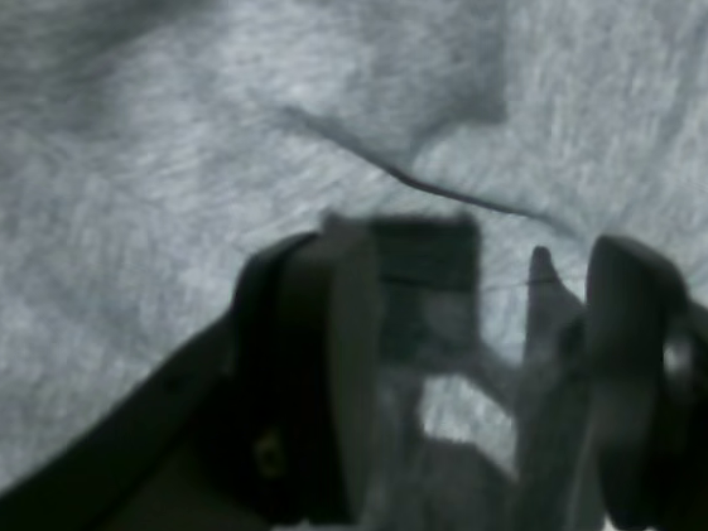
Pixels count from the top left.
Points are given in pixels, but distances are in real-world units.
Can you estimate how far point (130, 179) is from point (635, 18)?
distance from point (635, 18) to point (130, 179) is roughly 12.4 centimetres

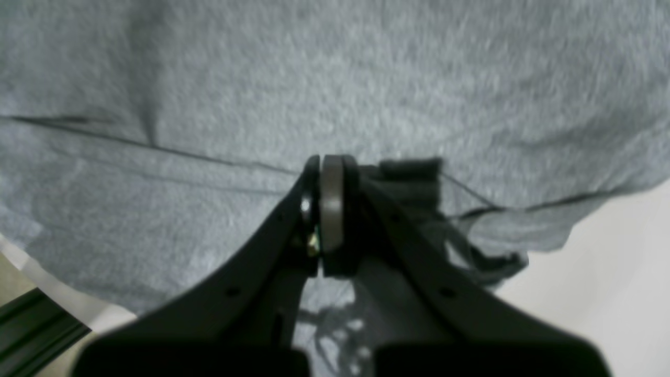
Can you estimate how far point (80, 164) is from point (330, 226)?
distance from point (330, 226) to point (80, 164) is roughly 21.8 centimetres

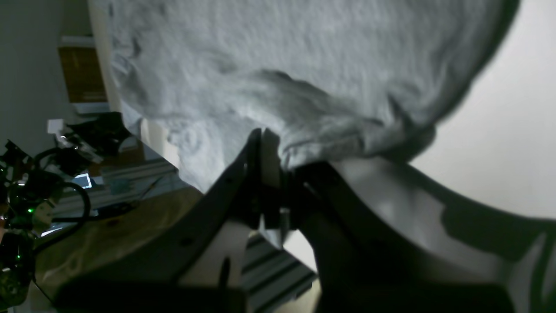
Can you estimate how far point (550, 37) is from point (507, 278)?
distance from point (507, 278) to point (550, 37) is roughly 8.9 centimetres

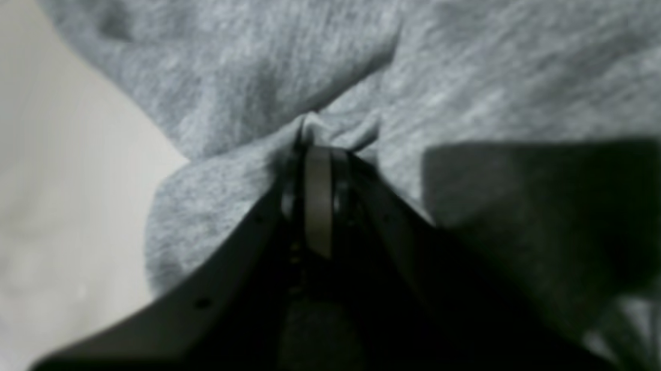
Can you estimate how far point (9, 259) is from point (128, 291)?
distance from point (128, 291) to point (9, 259) is roughly 11.9 centimetres

